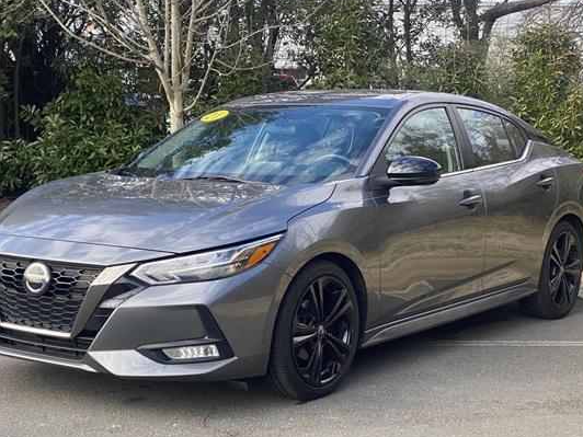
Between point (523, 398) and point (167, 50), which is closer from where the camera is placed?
point (523, 398)

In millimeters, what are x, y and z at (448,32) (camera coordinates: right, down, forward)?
(2644, -3133, 14563)

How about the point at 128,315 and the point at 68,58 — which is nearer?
the point at 128,315

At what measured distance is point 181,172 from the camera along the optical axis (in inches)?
207

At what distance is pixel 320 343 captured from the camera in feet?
14.8

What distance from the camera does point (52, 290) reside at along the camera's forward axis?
159 inches

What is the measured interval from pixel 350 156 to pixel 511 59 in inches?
363

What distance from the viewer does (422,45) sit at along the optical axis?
14.2 meters

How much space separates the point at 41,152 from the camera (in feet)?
39.1

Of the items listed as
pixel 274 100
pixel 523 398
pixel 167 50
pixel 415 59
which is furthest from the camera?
pixel 415 59

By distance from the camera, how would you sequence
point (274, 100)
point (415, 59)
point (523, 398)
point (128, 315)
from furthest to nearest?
point (415, 59), point (274, 100), point (523, 398), point (128, 315)

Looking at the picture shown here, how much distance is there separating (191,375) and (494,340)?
2711mm

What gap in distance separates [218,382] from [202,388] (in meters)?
0.11

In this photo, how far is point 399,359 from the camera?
17.7 feet

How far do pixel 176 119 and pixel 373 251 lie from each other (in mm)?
5612

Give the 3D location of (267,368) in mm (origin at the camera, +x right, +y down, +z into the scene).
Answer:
(-118, 755, 4311)

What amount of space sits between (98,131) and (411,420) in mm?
8824

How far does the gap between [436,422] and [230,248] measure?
4.50ft

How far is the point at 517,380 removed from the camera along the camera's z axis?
5027 millimetres

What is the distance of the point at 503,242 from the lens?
5.79 meters

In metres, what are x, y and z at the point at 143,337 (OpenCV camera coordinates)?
(-0.69, 0.55, 3.96)

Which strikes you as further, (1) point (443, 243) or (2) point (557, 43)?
(2) point (557, 43)

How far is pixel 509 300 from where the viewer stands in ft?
19.7
